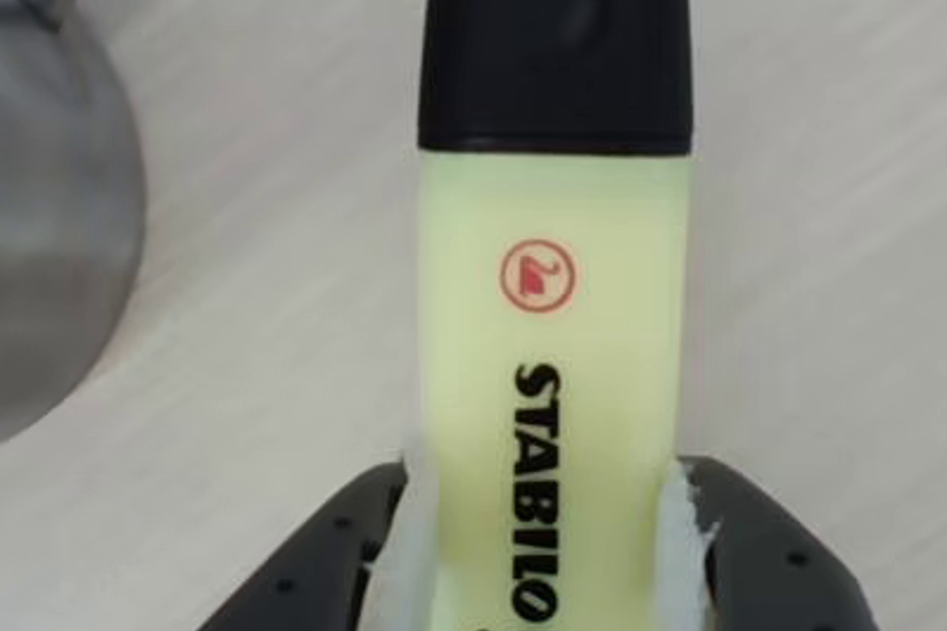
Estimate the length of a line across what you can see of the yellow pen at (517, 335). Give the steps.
Actual size: about 3.6 cm
Edges: (423, 335), (679, 335)
Apparent size = 679 - 423 = 256 px
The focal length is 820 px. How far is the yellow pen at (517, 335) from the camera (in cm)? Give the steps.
Distance = focal length * actual size / apparent size = 820 * 3.6 / 256 = 11.5 cm
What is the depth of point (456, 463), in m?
0.119
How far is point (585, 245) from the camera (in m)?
0.110
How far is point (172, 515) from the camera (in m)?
0.175
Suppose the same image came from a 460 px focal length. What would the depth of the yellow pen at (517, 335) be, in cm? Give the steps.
Distance = focal length * actual size / apparent size = 460 * 3.6 / 256 = 6.5 cm
